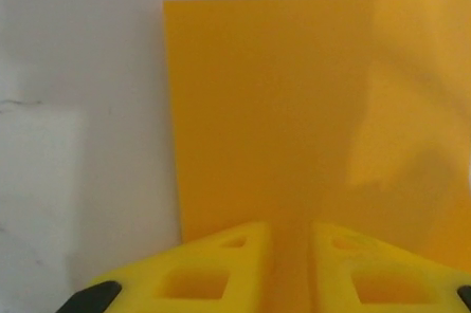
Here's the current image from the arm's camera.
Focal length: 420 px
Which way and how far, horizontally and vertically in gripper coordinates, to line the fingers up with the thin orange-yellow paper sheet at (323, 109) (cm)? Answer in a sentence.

The sideways and vertical offset from the gripper's axis to the thin orange-yellow paper sheet at (323, 109) is 0.7 centimeters right and 2.6 centimeters up.

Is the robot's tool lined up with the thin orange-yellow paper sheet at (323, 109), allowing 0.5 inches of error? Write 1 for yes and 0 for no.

0

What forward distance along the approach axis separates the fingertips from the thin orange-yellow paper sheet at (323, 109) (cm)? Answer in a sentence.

In the gripper's forward direction, the gap from the tips to the thin orange-yellow paper sheet at (323, 109) measures 1.6 centimeters.

